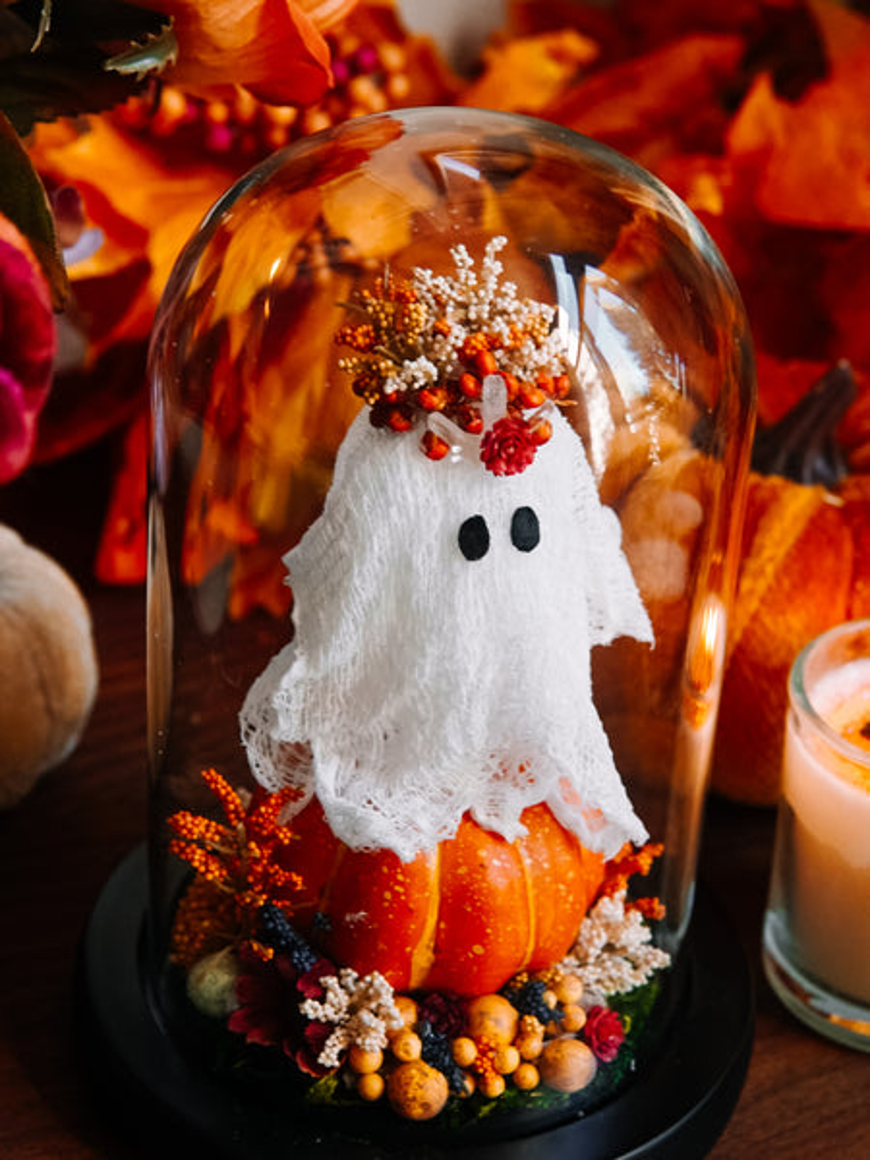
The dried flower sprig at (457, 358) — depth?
about 42.3 cm
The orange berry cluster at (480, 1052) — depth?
about 44.2 cm
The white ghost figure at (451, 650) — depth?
about 43.1 cm
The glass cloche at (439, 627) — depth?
about 43.0 cm
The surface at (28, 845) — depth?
about 52.9 cm
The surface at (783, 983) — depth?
about 49.9 cm
